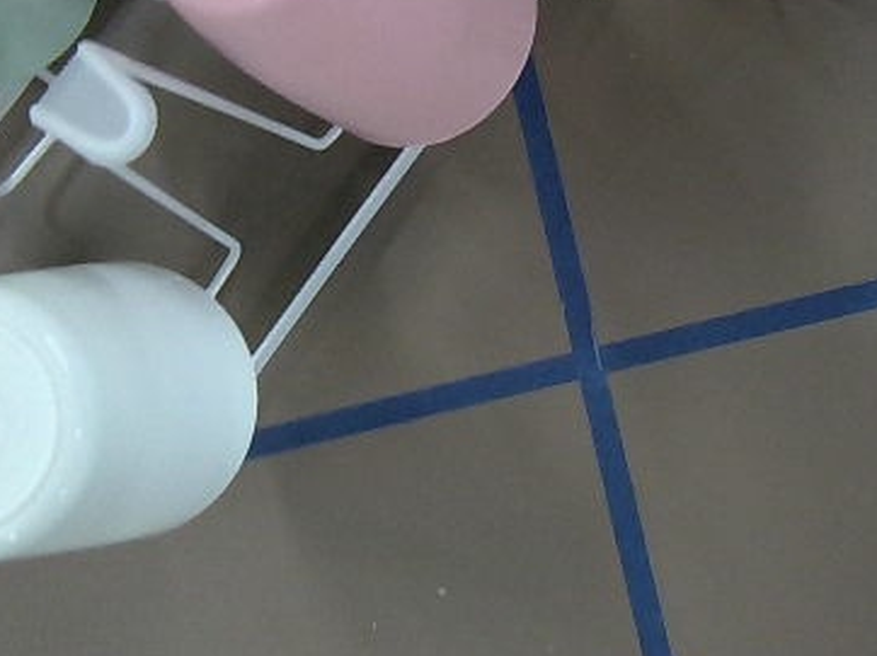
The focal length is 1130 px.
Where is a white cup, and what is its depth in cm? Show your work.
Location: (44, 412)
Endpoints: (22, 275), (62, 551)
Span in the image = sqrt((62 - 22)^2 + (551 - 275)^2) = 279 px
True span ≈ 6.0 cm
Distance = focal length * true span / span in the image = 1130 * 6.0 / 279 = 24.3 cm
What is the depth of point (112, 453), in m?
0.240
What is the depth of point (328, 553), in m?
0.387
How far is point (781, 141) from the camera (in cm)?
39.1
